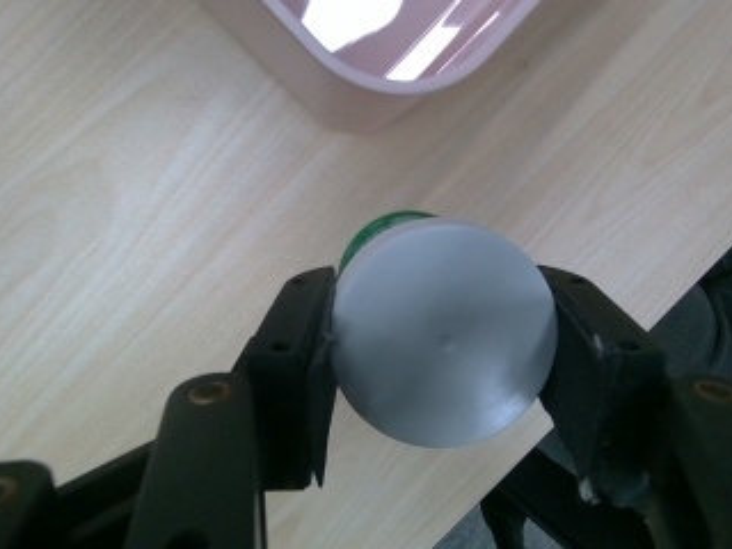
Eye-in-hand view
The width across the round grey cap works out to 41 mm.
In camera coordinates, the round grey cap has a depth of 89 mm.
